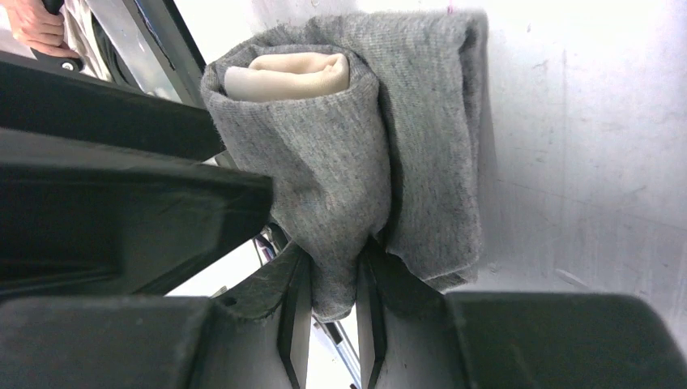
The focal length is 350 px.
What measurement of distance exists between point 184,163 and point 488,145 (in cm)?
6.3

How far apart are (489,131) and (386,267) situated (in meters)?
0.047

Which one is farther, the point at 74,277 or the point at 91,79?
the point at 91,79

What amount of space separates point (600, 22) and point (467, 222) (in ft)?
0.167

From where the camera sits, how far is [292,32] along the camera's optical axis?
10.7 cm

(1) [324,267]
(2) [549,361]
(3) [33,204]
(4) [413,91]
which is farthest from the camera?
(1) [324,267]

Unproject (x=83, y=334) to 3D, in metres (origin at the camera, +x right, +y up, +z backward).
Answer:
(-0.023, -0.013, -0.031)

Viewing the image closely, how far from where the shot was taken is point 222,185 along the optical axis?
0.072 metres

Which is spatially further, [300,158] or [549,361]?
[300,158]

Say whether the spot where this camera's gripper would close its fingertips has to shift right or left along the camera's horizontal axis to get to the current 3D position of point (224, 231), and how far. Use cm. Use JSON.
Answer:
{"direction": "left", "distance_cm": 2.2}

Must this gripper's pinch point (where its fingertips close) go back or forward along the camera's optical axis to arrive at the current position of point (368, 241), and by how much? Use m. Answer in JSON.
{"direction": "back", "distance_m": 0.030}

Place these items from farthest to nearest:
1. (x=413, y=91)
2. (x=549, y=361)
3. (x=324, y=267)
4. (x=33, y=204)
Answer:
(x=324, y=267), (x=413, y=91), (x=33, y=204), (x=549, y=361)

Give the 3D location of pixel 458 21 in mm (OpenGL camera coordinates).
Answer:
(21, 31, -63)

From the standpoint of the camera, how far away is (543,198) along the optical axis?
0.071 m

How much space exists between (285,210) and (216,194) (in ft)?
0.093

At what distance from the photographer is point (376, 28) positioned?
0.079 meters

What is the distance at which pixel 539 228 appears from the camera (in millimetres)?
77

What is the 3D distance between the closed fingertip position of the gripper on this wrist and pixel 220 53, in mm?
116

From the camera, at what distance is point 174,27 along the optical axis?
241 mm

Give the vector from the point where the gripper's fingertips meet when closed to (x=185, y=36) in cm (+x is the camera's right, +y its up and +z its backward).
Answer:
(-10.4, 12.6, -9.0)

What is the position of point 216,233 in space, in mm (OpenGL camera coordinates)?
(-27, -9, -76)

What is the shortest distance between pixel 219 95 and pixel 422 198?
5.9 centimetres

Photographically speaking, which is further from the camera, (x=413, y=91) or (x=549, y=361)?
(x=413, y=91)

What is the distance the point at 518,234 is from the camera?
0.083 m

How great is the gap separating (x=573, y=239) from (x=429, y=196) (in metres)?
0.033

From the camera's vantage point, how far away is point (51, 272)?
0.064 metres

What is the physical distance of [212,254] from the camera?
78mm
